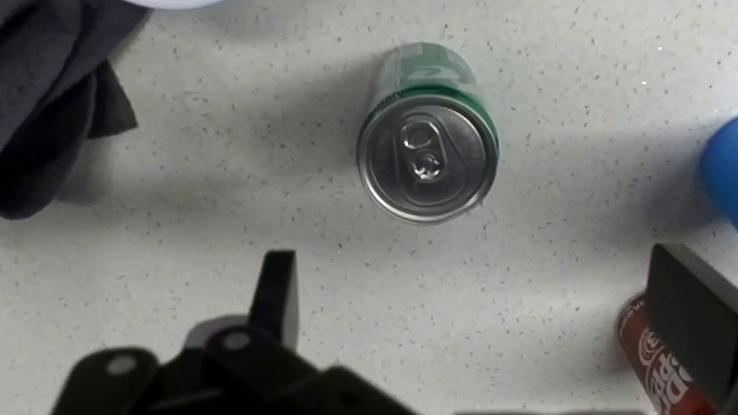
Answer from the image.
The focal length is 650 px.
Give me the direct distance from the spot at (87, 278) to the spot at (326, 331). Report lengths in cm.
Answer:
About 15.6 cm, straight-line.
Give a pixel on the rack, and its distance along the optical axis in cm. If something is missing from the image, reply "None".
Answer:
None
